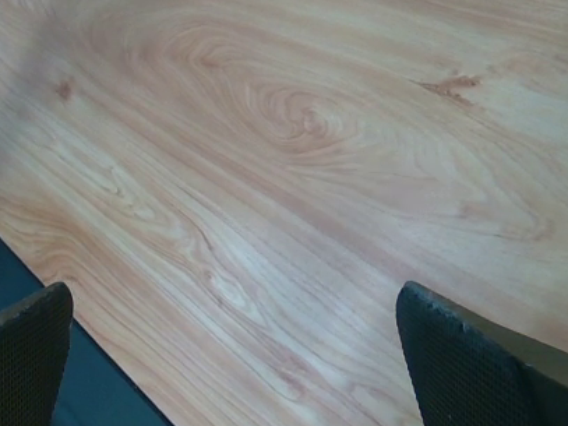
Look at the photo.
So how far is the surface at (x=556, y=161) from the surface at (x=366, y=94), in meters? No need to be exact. Between the surface at (x=556, y=161) and the surface at (x=366, y=94), the distance is 0.08 m.
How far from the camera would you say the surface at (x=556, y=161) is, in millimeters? The z-distance from the camera to the surface at (x=556, y=161) is 205 mm.
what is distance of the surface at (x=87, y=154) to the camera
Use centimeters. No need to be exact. Along the camera's viewing axis, the surface at (x=87, y=154) is 34 cm out.
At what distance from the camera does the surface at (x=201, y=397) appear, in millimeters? From the lens, the surface at (x=201, y=397) is about 262 mm away.
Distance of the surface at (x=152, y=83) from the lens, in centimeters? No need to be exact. Relative to the camera, the surface at (x=152, y=83) sits at a depth of 32 cm.
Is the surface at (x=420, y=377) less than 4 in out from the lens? nope
